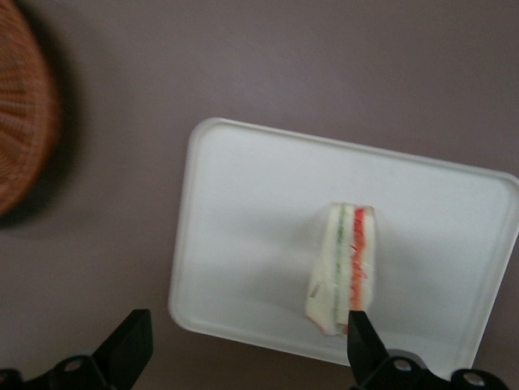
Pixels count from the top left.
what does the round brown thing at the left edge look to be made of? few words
woven wicker
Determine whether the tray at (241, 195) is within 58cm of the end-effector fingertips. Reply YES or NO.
YES
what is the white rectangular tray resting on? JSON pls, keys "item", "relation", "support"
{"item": "white tray", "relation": "on", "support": "greyish-brown surface"}
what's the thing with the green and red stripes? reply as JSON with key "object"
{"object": "sandwich"}
